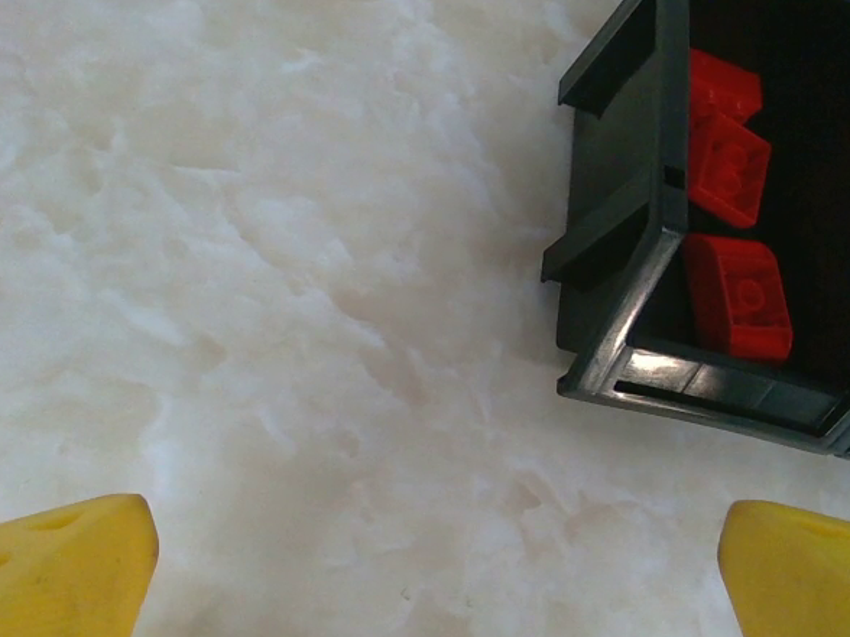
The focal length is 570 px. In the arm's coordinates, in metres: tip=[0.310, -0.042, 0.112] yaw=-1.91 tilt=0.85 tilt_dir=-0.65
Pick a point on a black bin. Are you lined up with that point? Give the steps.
Black bin: pixel (823, 41)
Going straight down, the gripper lands at: (331, 523)
Offset right in the image ≈ 0.183 m
Offset up in the image ≈ 0.195 m
Image right, in the arm's axes = (cos(yaw), sin(yaw)) = (cos(-1.91), sin(-1.91)) = (-0.333, -0.943)
Image up, in the arm's axes = (-sin(yaw), cos(yaw)) = (0.943, -0.333)
Move = offset right · image right + offset up · image up = 0.183 · (-0.333, -0.943) + 0.195 · (0.943, -0.333) = (0.123, -0.238) m
New position = tip + move = (0.310, -0.042) + (0.123, -0.238) = (0.433, -0.280) m
Distance to move = √(0.123² + (-0.238)²) = 0.268 m
Lined up (within 0.02 m)? 0.268 ≥ 0.02, so no
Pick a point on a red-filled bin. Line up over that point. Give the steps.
Red-filled bin: pixel (736, 285)
Going straight down, the gripper lands at: (331, 523)
Offset right in the image ≈ 0.156 m
Offset up in the image ≈ 0.094 m
Image right, in the arm's axes = (cos(yaw), sin(yaw)) = (cos(-1.91), sin(-1.91)) = (-0.333, -0.943)
Image up, in the arm's axes = (-sin(yaw), cos(yaw)) = (0.943, -0.333)
Move = offset right · image right + offset up · image up = 0.156 · (-0.333, -0.943) + 0.094 · (0.943, -0.333) = (0.037, -0.178) m
New position = tip + move = (0.310, -0.042) + (0.037, -0.178) = (0.347, -0.220) m
Distance to move = √(0.037² + (-0.178)²) = 0.182 m
Lined up before moving (within 0.02 m)? 0.182 ≥ 0.02, so no
